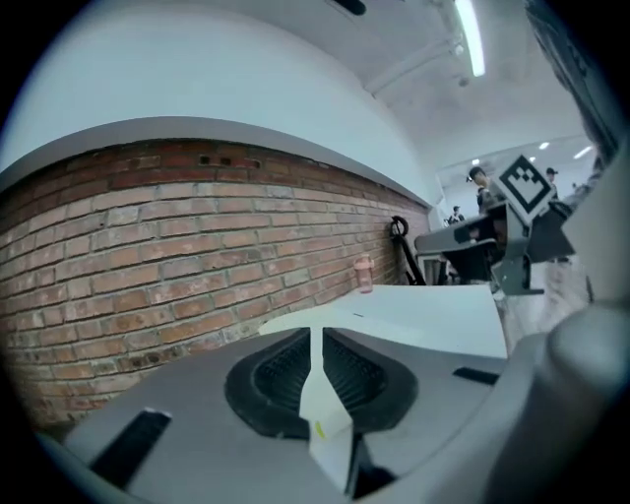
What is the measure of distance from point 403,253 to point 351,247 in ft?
2.522

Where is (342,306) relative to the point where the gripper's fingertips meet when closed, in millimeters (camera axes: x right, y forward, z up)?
(96, 486, -180)

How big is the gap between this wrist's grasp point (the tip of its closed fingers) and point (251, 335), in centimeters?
44.2

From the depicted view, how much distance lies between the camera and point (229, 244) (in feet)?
1.389

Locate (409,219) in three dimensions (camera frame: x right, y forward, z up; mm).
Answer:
(1050, 1514, 373)

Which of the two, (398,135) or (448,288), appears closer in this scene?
(448,288)

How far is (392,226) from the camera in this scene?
1110mm

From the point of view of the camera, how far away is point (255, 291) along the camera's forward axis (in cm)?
45.5

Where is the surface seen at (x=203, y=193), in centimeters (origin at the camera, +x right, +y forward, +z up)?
(-36.0, 38.1, 18.4)

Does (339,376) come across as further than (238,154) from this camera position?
No

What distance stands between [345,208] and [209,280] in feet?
2.338

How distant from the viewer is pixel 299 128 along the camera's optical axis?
1.550 feet

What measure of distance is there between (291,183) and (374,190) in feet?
2.432

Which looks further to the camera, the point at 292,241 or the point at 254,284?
the point at 292,241

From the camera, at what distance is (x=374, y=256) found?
926 millimetres

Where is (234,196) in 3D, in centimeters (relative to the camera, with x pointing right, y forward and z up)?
(-28.0, 44.6, 18.7)

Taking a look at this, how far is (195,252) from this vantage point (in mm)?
357

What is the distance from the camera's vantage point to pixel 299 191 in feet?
2.026

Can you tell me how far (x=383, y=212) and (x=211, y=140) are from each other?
3.795 feet

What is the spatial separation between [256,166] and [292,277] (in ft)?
1.479

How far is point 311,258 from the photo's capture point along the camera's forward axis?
2.012ft

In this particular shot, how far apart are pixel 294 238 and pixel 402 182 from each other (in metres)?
1.142

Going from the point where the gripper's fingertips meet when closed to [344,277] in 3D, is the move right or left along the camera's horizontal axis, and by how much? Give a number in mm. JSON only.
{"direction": "right", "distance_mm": 125}

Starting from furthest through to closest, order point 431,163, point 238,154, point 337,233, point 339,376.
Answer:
point 431,163 > point 337,233 > point 238,154 > point 339,376

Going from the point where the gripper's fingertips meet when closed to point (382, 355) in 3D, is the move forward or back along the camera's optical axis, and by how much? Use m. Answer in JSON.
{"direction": "back", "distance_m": 0.051}

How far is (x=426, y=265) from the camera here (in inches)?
58.89

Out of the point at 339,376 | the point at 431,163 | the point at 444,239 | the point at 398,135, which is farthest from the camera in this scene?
the point at 431,163
